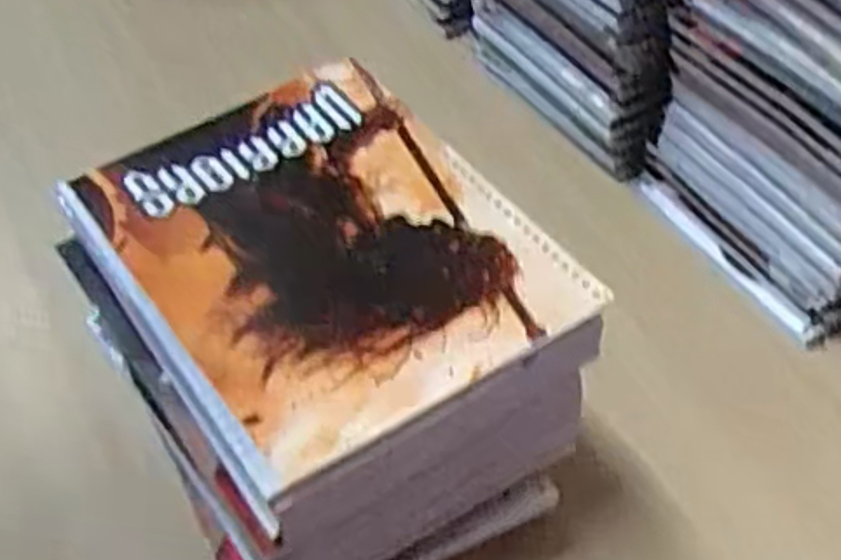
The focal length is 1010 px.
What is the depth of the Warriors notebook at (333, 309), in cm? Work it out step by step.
Edge pixels: (181, 398), (524, 214)
True size ≈ 15.7 cm
Apparent size = √((524 − 181)² + (398 − 214)²) = 389 px
Distance = focal length × true size / apparent size = 1010 × 15.7 / 389 = 40.8 cm
